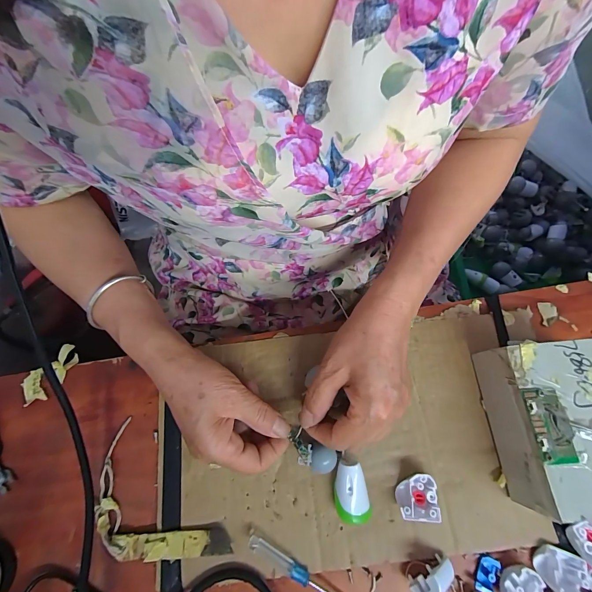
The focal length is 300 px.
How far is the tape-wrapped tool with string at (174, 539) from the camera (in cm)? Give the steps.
Opposite edges: (123, 422), (230, 553)
Actual size ≈ 14.6 cm
Apparent size = √((230 - 123)² + (553 - 422)²) = 169 px
Depth = focal length × actual size / apparent size = 300 × 14.6 / 169 = 25.9 cm
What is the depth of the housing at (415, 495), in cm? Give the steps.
Opposite edges: (418, 473), (418, 522)
Actual size ≈ 4.1 cm
Apparent size = 522 - 473 = 49 px
Depth = focal length × actual size / apparent size = 300 × 4.1 / 49 = 25.1 cm
